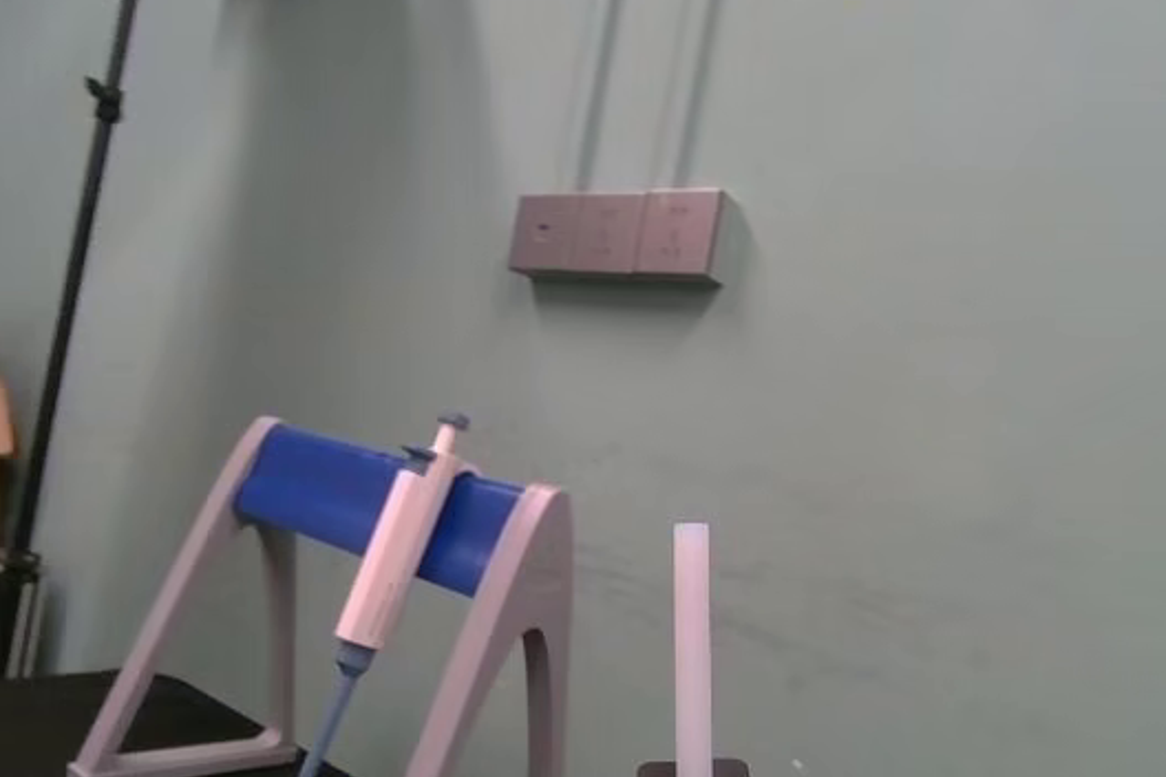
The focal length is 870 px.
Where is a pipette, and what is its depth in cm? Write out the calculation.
Location: (418, 493)
Opposite edges: (346, 604), (394, 626)
Span in pixels = √((394 − 346)² + (626 − 604)²) = 53 px
Real span ≈ 2.9 cm
Distance from the camera = focal length × real span ÷ span in pixels = 870 × 2.9 ÷ 53 = 47.6 cm
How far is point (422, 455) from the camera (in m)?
0.51
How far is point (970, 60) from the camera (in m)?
0.75
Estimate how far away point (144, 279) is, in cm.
150.0
